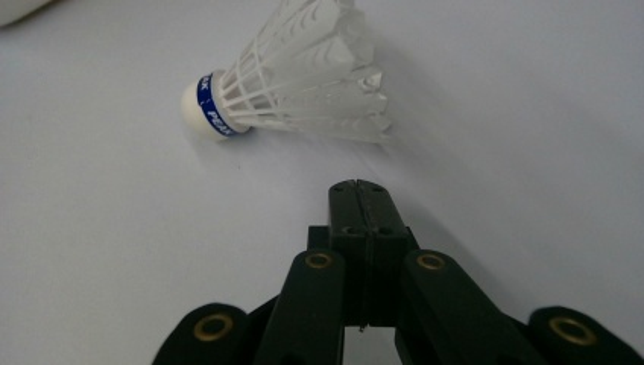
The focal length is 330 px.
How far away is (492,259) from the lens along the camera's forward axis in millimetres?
110

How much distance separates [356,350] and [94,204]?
12.5 cm

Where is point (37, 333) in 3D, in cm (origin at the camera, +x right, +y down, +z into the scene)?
(-10.9, 5.8, 12.5)

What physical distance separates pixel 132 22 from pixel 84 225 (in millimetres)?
116

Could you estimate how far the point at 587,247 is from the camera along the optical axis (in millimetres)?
107

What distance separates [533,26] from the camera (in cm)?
14.2

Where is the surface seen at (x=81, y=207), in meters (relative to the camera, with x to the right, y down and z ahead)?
(-0.105, 0.011, 0.143)

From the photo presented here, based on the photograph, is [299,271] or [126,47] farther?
[126,47]

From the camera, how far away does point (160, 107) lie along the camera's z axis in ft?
0.516

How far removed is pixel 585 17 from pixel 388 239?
5.67 inches

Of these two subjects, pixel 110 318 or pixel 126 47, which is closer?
pixel 110 318

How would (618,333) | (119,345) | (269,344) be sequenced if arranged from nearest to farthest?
(269,344), (618,333), (119,345)

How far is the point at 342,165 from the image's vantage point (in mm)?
132

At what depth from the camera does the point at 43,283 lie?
0.133 meters

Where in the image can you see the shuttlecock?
(295, 79)

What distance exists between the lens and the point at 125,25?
0.601 ft

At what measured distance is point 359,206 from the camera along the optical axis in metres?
0.087

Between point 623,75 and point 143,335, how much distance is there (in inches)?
8.10
